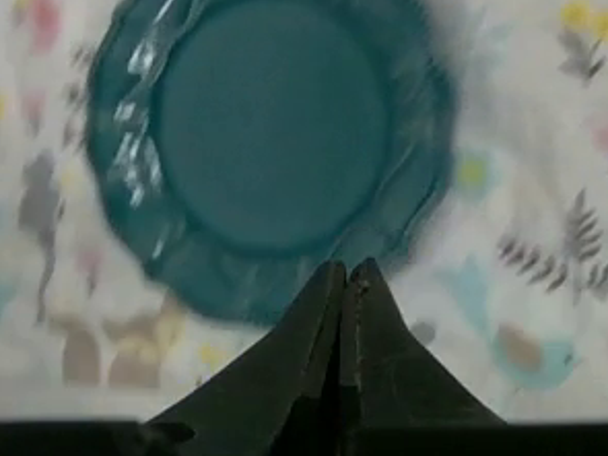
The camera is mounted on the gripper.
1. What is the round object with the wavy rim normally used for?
It is normally used for serving or holding food.
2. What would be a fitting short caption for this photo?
Gripper over a teal plate on patterned cloth
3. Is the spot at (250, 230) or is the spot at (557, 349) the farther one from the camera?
the spot at (250, 230)
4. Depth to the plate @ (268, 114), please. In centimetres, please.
41.9 cm
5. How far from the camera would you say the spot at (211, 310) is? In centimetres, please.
42.3 cm
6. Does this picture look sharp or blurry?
Rather blurry
